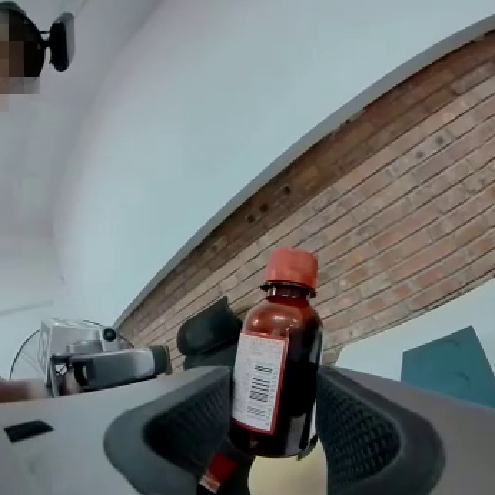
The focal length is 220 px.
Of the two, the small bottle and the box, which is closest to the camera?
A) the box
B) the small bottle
B)
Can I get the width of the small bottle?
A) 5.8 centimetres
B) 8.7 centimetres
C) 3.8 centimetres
C)
